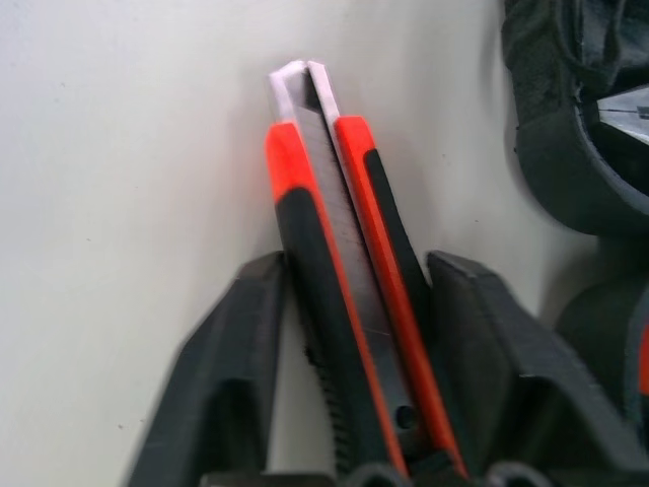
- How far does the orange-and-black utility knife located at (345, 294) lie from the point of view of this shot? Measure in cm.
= 8.9
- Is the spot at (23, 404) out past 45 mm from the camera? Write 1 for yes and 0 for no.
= 1
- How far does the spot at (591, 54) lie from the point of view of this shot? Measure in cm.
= 10.4
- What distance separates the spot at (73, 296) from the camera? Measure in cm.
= 8.7
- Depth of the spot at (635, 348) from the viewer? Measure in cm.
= 8.5
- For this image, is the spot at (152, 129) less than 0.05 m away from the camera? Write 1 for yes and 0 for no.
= 0
